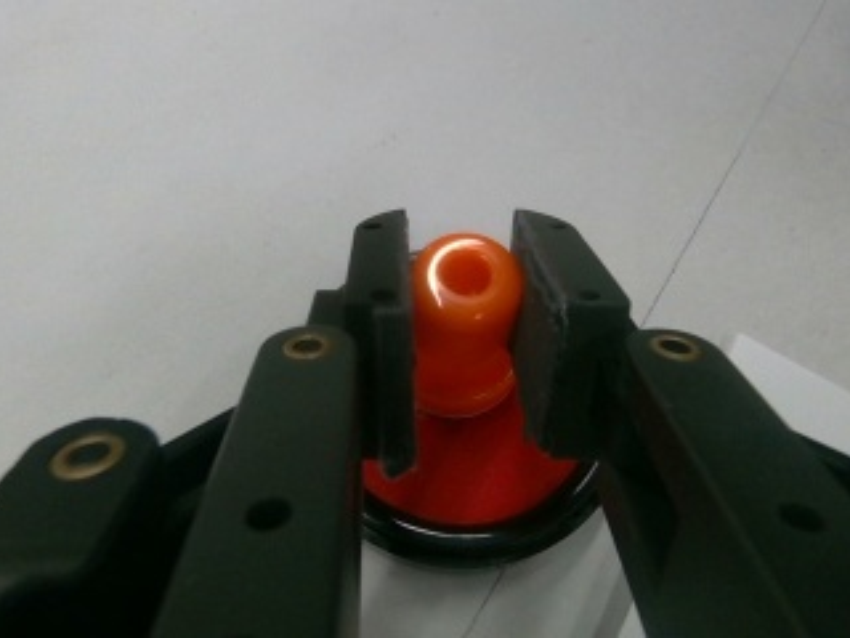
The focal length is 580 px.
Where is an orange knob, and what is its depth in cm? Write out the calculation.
Pixel: (463, 269)
Edges: (467, 235), (467, 416)
Size in the image = 416 - 235 = 181 px
True size ≈ 3.2 cm
Depth = focal length * true size / size in the image = 580 * 3.2 / 181 = 10.3 cm
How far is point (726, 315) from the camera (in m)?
0.138
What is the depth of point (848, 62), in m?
0.188
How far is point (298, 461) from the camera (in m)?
0.057
